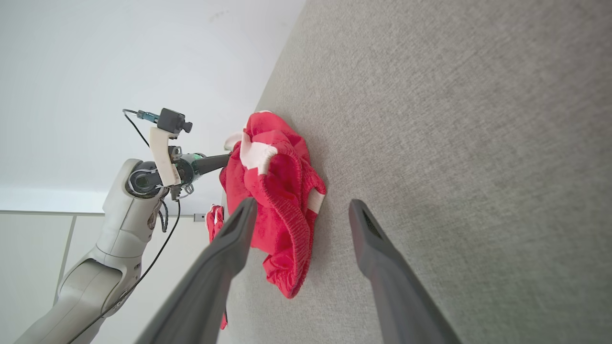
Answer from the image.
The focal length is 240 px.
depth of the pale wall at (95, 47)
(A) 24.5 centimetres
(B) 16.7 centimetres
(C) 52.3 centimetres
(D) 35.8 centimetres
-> (C) 52.3 centimetres
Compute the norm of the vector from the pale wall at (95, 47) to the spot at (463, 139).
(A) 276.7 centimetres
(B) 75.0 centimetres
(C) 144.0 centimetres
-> (B) 75.0 centimetres
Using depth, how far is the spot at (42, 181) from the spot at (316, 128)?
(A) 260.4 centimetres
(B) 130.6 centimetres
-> (B) 130.6 centimetres
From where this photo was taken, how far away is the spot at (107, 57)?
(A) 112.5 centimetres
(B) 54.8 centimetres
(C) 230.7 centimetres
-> (B) 54.8 centimetres
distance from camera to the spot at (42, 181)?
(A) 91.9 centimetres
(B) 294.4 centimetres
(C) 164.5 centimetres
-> (A) 91.9 centimetres
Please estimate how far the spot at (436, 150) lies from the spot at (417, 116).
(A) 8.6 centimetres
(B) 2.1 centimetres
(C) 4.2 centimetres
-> (B) 2.1 centimetres
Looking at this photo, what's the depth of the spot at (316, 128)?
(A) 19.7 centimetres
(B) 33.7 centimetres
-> (A) 19.7 centimetres
